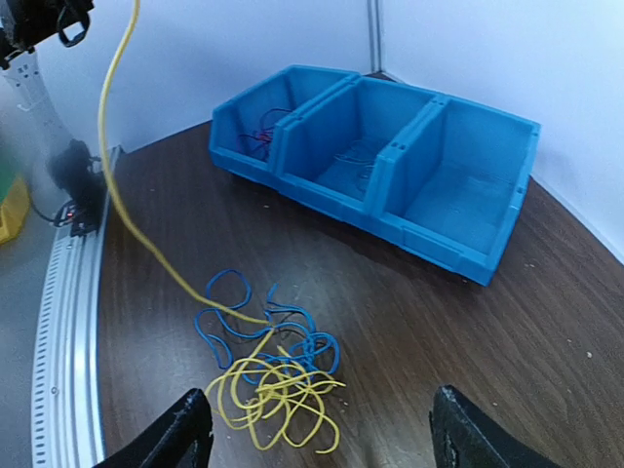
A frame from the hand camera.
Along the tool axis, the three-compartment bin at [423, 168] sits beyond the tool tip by 14.8 inches.
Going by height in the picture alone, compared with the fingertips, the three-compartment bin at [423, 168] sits higher.
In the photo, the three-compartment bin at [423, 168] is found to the right of the gripper.
